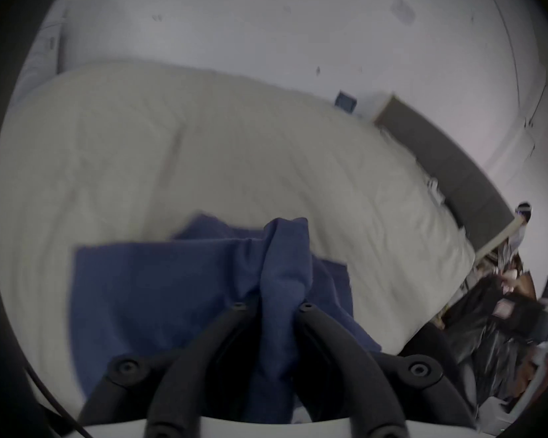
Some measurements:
sensor-to-pixel (391, 302) distance: 231 mm
Euclidean pixel (332, 261)–pixel (386, 146): 853 mm
depth excess of pixel (353, 247) over pixel (130, 244): 134 mm
pixel (302, 63) camera depth: 841 mm
pixel (386, 146) behind pixel (370, 286) (depth): 554 mm
depth to pixel (332, 261): 227 mm
